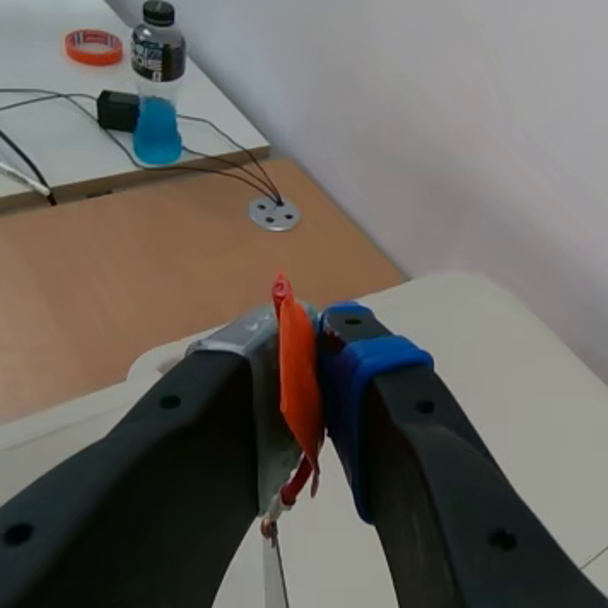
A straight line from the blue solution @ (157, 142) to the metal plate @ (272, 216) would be 196 mm long.
